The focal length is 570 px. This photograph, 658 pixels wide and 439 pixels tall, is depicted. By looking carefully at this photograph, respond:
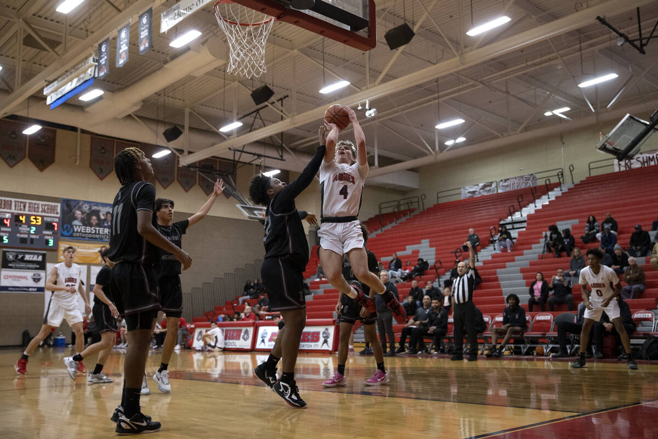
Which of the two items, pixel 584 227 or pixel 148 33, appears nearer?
pixel 148 33

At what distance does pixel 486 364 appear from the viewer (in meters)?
8.84

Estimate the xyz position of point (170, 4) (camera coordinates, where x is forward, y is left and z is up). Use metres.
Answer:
(13.20, 3.71, 5.01)

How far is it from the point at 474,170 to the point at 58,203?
18.2m

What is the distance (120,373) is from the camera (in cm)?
782

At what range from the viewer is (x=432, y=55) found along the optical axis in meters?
17.4

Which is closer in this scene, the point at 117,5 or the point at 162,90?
the point at 117,5

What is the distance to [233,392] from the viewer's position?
533 centimetres

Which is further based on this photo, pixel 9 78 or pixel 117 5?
pixel 9 78

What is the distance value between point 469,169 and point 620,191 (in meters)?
9.03

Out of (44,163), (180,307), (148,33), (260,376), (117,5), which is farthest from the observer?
(44,163)

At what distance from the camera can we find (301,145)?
25.3 metres

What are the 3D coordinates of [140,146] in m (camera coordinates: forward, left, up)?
(23.42, 7.80, 3.03)

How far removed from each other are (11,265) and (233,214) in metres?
9.27

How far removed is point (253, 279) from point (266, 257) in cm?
2092

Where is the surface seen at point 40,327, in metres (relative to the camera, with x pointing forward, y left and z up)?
(20.03, 10.23, -3.82)

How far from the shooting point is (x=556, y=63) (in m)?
18.4

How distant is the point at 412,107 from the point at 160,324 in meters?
12.1

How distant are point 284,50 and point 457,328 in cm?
980

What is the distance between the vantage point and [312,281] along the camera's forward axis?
22312 millimetres

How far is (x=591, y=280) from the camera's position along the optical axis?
309 inches

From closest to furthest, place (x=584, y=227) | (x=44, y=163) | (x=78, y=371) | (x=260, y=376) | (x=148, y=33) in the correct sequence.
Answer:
1. (x=260, y=376)
2. (x=78, y=371)
3. (x=148, y=33)
4. (x=584, y=227)
5. (x=44, y=163)

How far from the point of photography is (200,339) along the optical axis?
55.4 feet
